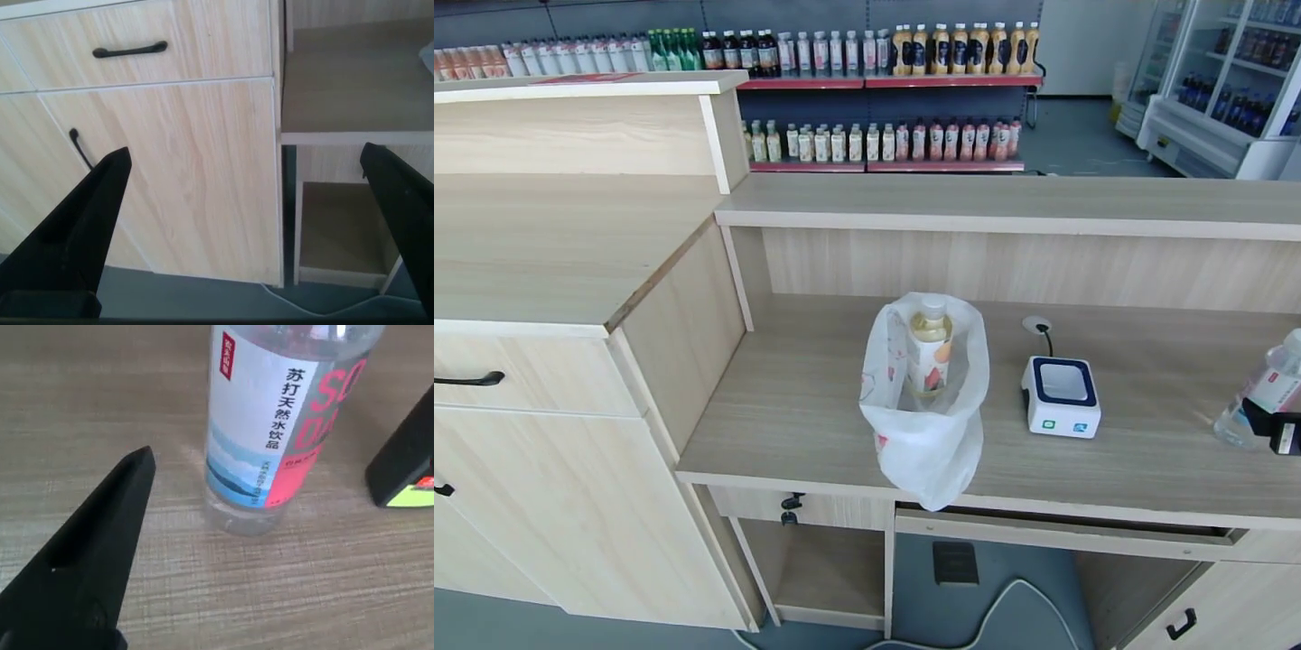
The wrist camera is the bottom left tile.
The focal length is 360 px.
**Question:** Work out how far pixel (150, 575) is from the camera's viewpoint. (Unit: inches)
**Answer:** About 8.6 inches

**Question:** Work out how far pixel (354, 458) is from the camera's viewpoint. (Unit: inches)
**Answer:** About 10.5 inches

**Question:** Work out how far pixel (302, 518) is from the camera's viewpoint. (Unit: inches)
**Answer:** About 9.5 inches

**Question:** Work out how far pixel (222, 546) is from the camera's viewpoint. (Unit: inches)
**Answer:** About 9.1 inches

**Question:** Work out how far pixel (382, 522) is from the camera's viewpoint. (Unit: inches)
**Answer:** About 9.6 inches

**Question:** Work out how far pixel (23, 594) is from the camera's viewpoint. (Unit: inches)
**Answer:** About 2.9 inches

